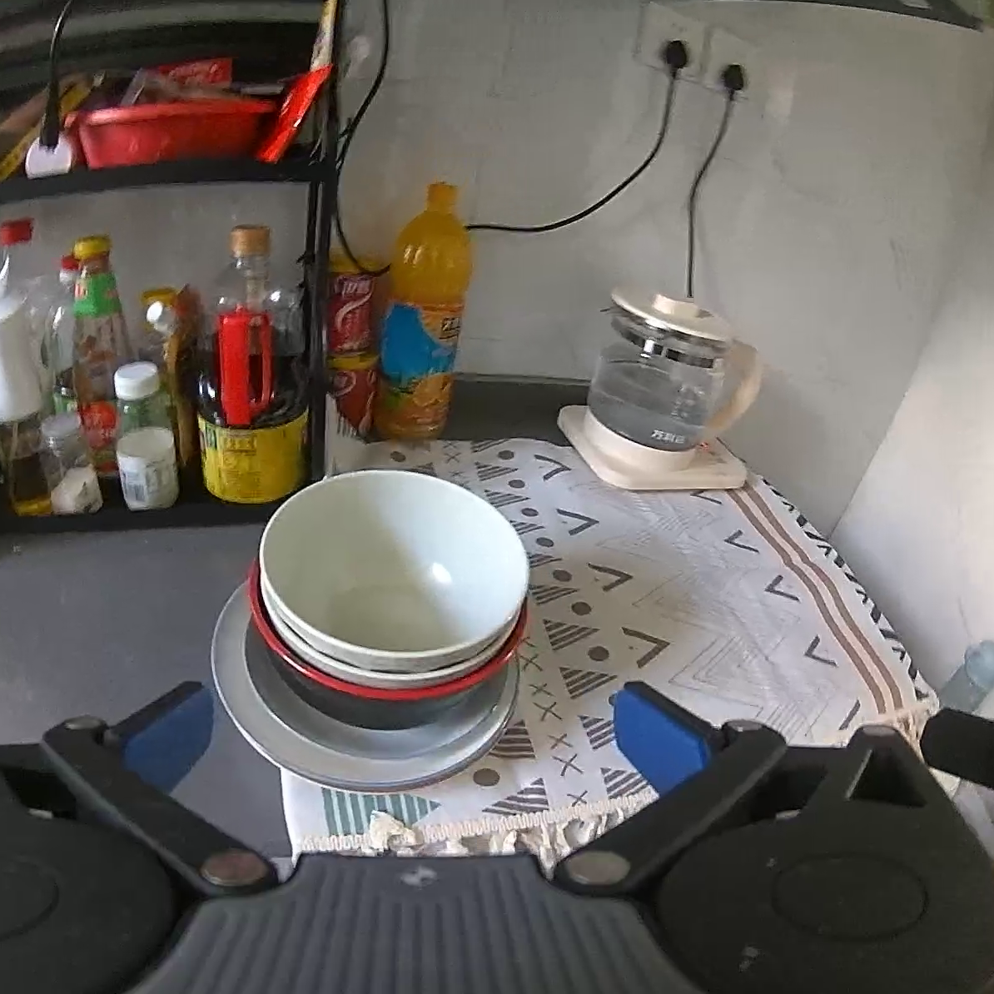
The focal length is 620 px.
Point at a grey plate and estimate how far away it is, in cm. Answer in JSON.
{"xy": [256, 693], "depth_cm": 36.0}
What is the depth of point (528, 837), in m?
0.363
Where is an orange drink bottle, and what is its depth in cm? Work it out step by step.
Location: (424, 316)
Edge pixels: (386, 307), (461, 317)
Size in pixels = √((461 − 386)² + (317 − 307)²) = 76 px
True size ≈ 7.7 cm
Depth = focal length × true size / size in pixels = 620 × 7.7 / 76 = 62.8 cm
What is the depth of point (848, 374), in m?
0.876
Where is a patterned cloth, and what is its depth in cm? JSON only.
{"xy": [689, 584], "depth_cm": 55.7}
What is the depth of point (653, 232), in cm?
65.8
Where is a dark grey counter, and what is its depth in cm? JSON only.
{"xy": [33, 616], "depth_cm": 43.8}
